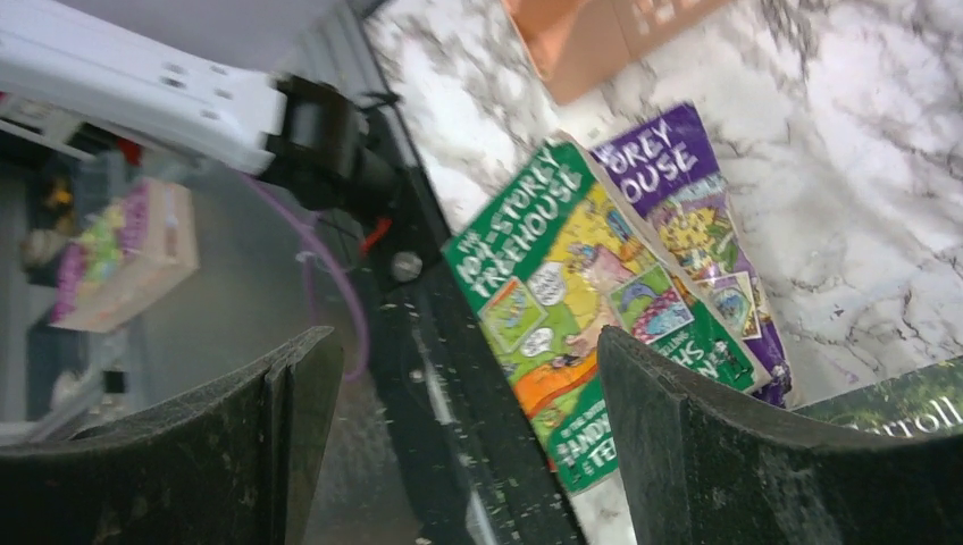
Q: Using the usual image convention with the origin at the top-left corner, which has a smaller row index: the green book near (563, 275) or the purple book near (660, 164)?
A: The purple book.
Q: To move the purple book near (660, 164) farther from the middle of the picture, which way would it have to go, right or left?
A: Right.
